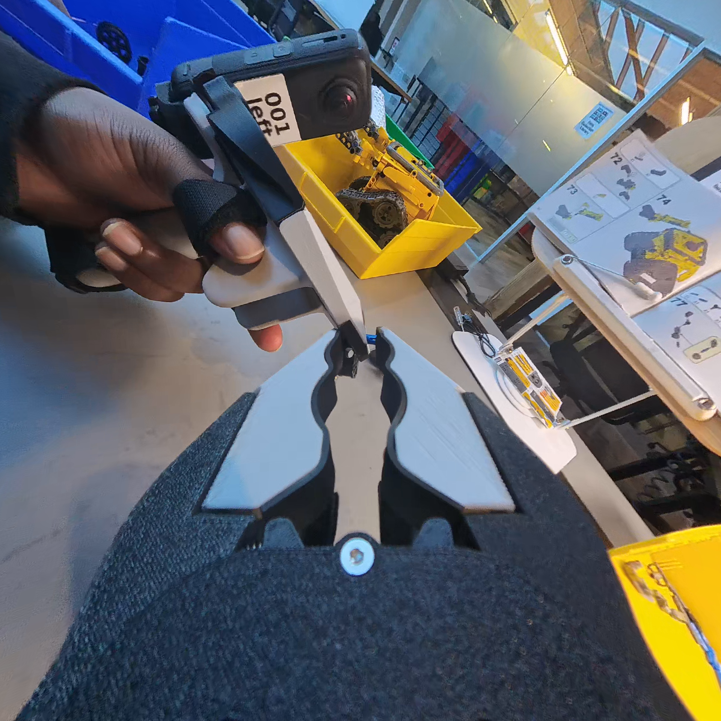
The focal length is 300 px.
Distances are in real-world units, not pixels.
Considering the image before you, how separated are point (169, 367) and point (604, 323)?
42.4 centimetres

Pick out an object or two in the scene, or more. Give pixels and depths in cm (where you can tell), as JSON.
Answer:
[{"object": "yellow bin", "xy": [414, 249]}, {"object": "open instruction booklet", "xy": [640, 210], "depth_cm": 33.4}, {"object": "yellow tracked model", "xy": [383, 195], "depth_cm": 39.4}]

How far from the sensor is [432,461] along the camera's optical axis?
0.239ft

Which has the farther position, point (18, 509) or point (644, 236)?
point (644, 236)

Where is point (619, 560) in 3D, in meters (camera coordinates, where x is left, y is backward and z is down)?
(-0.294, -0.343, 0.227)

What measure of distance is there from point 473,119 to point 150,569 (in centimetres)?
563.2

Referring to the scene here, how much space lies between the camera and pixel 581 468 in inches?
17.43

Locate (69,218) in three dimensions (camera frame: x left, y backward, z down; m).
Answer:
(0.140, -0.145, -0.068)

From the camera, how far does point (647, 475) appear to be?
225.1cm

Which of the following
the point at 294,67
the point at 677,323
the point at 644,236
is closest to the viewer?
the point at 294,67

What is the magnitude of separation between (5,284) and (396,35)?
6838mm

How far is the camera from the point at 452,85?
4356mm

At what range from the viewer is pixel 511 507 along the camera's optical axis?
0.063 meters

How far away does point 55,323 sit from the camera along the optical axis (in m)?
0.166

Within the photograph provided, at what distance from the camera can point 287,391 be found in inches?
3.73

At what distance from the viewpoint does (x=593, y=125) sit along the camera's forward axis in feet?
11.031

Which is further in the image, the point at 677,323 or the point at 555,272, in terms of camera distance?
the point at 555,272

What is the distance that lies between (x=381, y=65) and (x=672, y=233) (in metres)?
6.460
